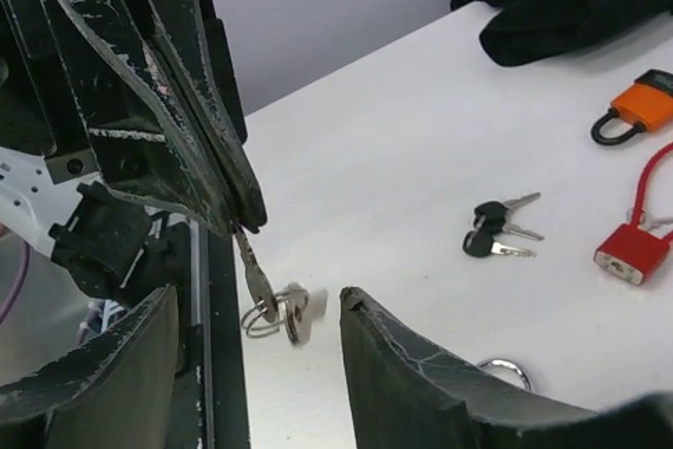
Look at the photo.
Input: Suppose the robot is aiming for the orange padlock seen at (661, 96) but is positioned above the key seen at (479, 244) by mistake. To fix this, should it move left or right?
Output: Right
Input: Which sideways nudge to the orange padlock seen at (661, 96) is the risky one with the key seen at (479, 244) nearby, right or left from the camera's view?
Output: Left
